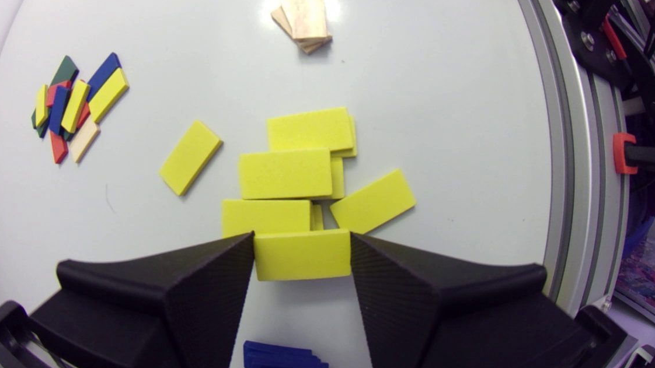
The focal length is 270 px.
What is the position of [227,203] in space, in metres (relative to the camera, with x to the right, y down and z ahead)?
(-0.049, 0.010, 0.123)

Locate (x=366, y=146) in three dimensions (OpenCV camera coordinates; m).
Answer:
(0.021, -0.020, 0.140)

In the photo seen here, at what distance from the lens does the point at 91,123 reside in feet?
0.46

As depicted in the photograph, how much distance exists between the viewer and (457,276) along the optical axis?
0.07 m

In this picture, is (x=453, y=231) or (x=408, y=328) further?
(x=453, y=231)

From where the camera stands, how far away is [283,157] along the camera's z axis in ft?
0.39

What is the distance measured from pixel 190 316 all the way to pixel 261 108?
11.4 centimetres

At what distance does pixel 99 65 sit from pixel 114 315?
21.8 cm

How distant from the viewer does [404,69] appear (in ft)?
0.46

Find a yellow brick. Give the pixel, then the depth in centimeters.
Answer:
(301, 256), 13.9 centimeters

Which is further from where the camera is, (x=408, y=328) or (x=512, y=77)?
(x=512, y=77)

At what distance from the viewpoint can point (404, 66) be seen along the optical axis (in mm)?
139

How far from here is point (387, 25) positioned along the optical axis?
13.9 cm

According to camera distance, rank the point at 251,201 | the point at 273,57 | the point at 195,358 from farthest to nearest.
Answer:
the point at 273,57, the point at 251,201, the point at 195,358

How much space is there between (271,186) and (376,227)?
2.36 inches

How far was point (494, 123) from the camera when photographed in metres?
0.14

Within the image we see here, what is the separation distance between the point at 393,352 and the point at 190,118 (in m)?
0.16

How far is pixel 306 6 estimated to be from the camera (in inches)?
4.99
